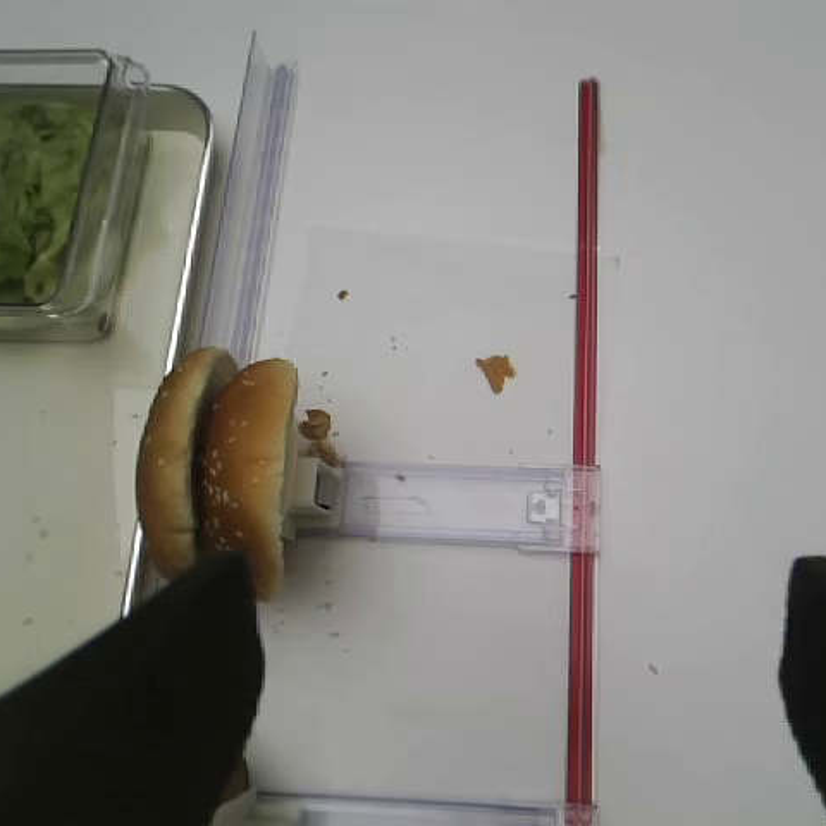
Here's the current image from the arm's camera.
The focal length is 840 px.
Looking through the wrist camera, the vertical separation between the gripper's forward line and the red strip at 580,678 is 16.8 cm down.
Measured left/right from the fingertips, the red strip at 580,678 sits 2.5 cm to the right.
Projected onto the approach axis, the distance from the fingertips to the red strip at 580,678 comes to 18.2 cm.
